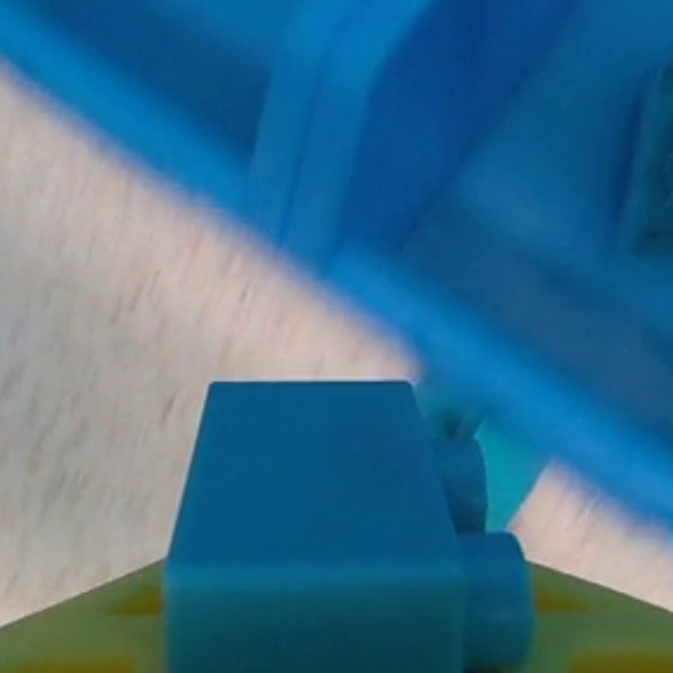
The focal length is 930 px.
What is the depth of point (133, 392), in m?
0.291
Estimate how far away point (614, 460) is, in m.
0.213
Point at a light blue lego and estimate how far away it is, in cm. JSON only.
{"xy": [306, 619], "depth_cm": 6.2}
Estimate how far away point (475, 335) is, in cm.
22.5
